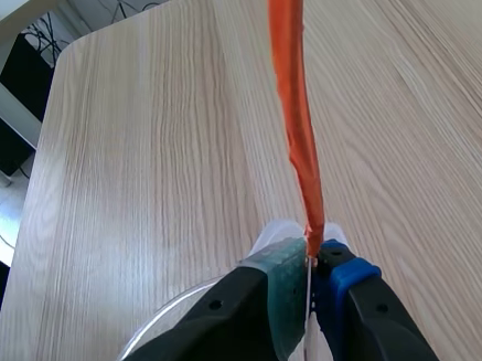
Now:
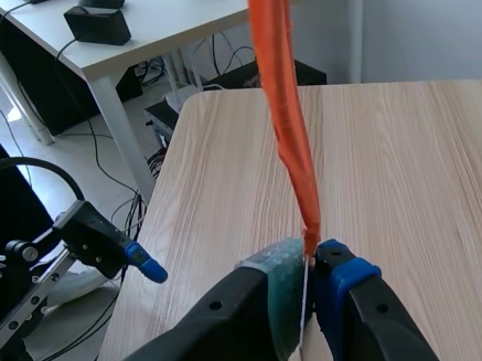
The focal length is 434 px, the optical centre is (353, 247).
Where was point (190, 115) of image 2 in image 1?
[65, 68]
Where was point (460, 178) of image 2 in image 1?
[389, 20]
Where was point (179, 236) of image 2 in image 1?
[68, 198]
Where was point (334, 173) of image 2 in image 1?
[238, 68]
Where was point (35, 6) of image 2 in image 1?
out of view
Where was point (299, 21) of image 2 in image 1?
out of view
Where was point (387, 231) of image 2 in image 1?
[312, 106]
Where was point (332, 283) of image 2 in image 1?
on the gripper
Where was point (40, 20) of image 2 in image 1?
out of view
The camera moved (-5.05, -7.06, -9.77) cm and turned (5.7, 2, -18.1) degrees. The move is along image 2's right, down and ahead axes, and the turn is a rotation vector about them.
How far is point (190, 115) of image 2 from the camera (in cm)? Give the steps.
In image 1: (65, 68)
Lens distortion: too large to triangulate
Estimated depth ≈ 61.4 cm
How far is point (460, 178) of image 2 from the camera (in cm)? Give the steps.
In image 1: (389, 20)
Lens distortion: small
Without the rotation = (389, 20) rotated by (-5.7, -2, 18.1) degrees = (432, 91)
Disparity in y = 91 − 178 = -87 px
Pixels from centre = 91 − 247 = -156 px
Depth = (focal length × move down − pixels from centre × move ahead) ÷ disparity = (434 × (-7.06) − (-156) × (-9.77)) ÷ (-87) = (-3064.04 − 1524.12) ÷ (-87) = -4588.16 ÷ (-87) = 52.7 cm
